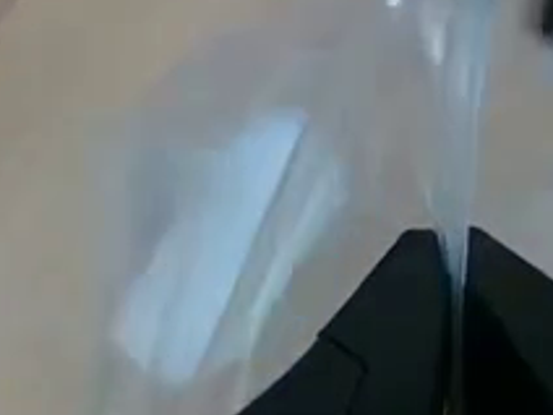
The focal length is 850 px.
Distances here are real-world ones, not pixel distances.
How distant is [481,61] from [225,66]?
3.75 inches

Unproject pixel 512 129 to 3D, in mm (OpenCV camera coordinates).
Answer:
(86, -29, 301)

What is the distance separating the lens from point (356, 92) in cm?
29.7

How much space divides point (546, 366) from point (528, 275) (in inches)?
0.84

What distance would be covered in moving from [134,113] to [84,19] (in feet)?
0.13

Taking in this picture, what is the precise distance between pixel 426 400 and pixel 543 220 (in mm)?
241

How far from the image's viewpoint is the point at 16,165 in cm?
27.9

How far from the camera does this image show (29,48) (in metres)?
0.29

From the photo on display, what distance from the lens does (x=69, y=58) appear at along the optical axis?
0.29 m

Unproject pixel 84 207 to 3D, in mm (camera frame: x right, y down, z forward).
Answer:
(-61, -1, 277)

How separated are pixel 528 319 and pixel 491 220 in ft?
0.72

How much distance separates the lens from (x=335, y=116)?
293mm

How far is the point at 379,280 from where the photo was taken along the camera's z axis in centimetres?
8.7

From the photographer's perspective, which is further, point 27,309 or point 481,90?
point 481,90

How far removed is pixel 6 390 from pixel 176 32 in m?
0.13

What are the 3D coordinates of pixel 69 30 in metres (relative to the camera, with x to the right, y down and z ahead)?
(-0.071, -0.062, 0.293)

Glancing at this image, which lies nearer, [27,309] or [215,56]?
[27,309]

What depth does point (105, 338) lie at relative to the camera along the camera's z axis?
0.27m

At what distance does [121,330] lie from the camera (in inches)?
10.57

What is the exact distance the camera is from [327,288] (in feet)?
0.90
